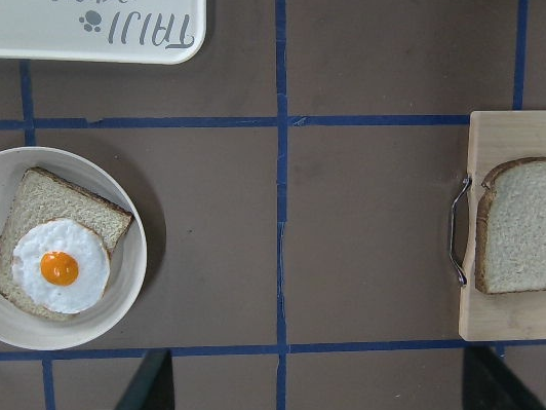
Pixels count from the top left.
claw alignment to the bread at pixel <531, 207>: 23cm to the right, 1cm up
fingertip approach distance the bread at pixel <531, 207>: 31cm
